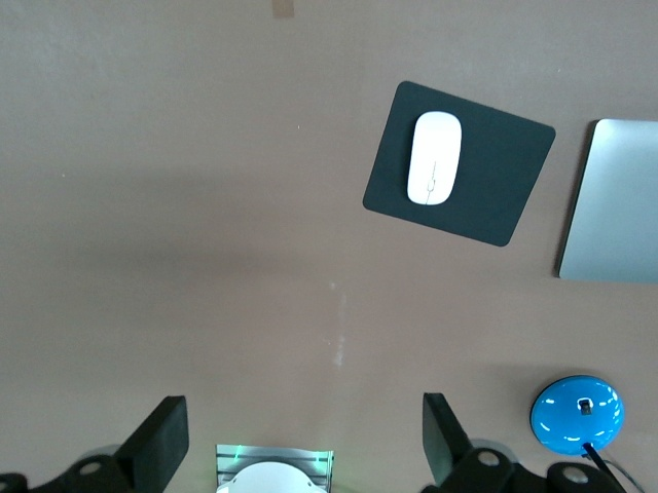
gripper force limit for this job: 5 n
- i need the depth for the spot at (154, 389)
- 0.61 m
- Estimate the real-world distance between the mouse at (433, 157) and the spot at (343, 342).
- 0.29 m
- I'd like the distance from the camera to the mouse at (433, 157).
- 0.48 m
- Depth reading at the spot at (343, 342)?
- 0.59 m
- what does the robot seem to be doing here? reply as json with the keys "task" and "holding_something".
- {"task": "unclear, maybe tidying or arranging items on a desk", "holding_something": false}
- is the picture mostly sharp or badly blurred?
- mostly sharp
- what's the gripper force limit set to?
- 5 n
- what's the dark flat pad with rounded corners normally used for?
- giving a computer mouse a surface to glide on
